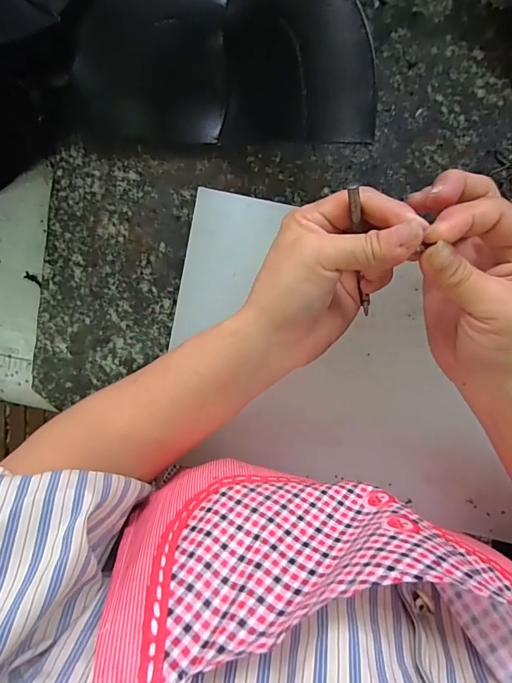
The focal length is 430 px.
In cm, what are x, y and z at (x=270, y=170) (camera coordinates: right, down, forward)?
(1.0, -12.3, 30.7)

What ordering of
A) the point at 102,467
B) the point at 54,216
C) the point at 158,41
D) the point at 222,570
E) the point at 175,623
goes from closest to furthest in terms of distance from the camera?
the point at 175,623 < the point at 222,570 < the point at 102,467 < the point at 158,41 < the point at 54,216

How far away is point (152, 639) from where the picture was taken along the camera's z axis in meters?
0.16

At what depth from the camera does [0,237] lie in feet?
1.13

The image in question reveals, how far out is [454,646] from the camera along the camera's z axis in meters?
0.20

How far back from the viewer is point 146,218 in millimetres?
318

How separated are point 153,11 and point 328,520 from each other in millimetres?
334

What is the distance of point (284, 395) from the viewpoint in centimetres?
30.5

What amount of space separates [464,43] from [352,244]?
0.20 metres

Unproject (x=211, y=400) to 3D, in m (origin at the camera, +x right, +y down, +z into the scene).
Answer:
(-0.025, 0.033, 0.242)

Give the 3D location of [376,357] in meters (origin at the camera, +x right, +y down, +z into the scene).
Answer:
(0.081, 0.011, 0.296)

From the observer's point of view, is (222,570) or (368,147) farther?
(368,147)

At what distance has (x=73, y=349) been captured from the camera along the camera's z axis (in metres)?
0.34

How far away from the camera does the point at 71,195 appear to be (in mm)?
317

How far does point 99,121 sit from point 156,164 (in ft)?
0.17

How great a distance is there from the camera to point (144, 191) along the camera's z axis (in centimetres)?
31.4

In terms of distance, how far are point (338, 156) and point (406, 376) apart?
16.0 cm

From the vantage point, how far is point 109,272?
32.5cm

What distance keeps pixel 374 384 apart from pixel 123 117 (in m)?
0.26

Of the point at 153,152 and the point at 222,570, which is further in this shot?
the point at 153,152

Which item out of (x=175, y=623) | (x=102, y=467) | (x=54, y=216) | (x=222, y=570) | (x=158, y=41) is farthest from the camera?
(x=54, y=216)

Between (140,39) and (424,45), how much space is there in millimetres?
193
